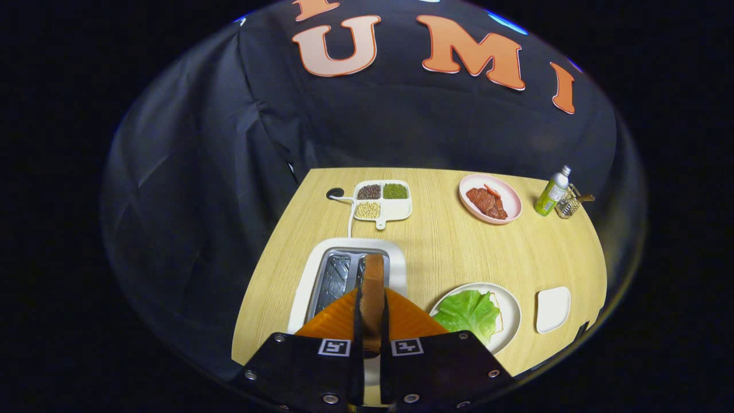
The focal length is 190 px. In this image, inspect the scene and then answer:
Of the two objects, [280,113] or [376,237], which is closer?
[376,237]

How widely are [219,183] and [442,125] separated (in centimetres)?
87.6

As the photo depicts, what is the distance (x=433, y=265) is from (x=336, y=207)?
30.2 cm

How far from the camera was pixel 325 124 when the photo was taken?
67.9cm

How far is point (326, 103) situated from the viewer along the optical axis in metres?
0.593

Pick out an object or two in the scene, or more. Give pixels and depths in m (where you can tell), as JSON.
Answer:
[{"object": "round white plate", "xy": [512, 314], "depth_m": 0.234}, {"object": "green leafy greens", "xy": [469, 312], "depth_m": 0.255}, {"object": "small white tray", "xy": [553, 310]}, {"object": "black plug", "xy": [335, 194], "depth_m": 0.542}, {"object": "small wire holder", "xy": [569, 203]}, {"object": "white toaster", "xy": [309, 278], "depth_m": 0.192}]

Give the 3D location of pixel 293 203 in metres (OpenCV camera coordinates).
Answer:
(-0.234, -0.038, 0.536)

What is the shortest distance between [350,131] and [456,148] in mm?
419

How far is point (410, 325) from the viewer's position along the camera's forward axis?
0.277 ft

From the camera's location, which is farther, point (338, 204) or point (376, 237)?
point (338, 204)

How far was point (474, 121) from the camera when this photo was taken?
50.7 cm

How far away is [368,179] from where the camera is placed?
58.7 centimetres

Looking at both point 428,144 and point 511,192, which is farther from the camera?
point 428,144

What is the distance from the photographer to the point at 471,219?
0.441 meters

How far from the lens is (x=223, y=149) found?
1.698 feet

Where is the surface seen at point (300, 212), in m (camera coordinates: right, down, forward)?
(-0.198, -0.006, 0.505)

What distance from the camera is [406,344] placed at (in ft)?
0.204

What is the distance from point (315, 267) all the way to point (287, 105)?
780 mm
